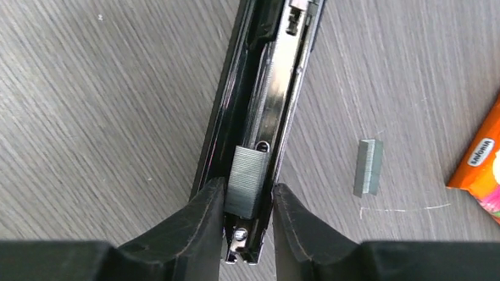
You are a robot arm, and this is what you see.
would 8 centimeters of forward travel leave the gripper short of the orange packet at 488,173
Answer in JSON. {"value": false}
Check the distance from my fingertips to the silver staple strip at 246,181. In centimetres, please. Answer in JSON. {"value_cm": 1.1}
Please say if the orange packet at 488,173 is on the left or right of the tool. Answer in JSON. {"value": "right"}
